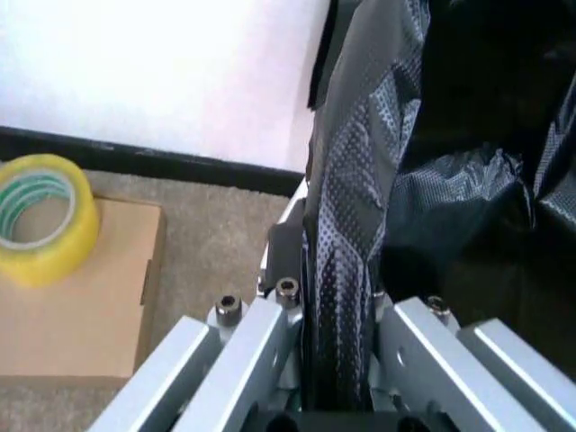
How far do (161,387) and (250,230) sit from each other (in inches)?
18.05

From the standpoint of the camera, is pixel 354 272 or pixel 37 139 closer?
pixel 354 272

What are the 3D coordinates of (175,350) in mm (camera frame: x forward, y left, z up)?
(71, 27, -24)

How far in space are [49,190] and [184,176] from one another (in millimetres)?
189

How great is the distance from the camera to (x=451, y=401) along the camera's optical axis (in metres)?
0.061

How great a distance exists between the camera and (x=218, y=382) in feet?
0.201

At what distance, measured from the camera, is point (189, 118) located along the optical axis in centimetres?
43.6

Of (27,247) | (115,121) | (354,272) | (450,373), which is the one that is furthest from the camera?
(115,121)

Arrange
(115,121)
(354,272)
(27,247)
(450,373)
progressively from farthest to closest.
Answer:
(115,121), (27,247), (354,272), (450,373)

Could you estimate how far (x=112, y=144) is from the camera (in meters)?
0.463

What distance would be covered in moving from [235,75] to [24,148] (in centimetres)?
34.1

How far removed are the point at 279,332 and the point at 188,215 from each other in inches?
17.78

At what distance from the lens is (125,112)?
423mm

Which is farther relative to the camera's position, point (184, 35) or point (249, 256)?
point (249, 256)

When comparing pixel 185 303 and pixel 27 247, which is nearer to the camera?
pixel 27 247

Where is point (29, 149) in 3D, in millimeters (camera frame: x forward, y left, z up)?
(443, 394, 79)

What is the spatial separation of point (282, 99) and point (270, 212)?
6.83 inches

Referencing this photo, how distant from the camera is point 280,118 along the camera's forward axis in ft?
1.466

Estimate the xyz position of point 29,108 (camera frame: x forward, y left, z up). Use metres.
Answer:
(0.408, 0.363, 0.116)

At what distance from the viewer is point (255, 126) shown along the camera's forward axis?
455 mm

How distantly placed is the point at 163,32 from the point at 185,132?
128 mm

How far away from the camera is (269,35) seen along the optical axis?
35.7cm

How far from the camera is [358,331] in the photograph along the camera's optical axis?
80 millimetres
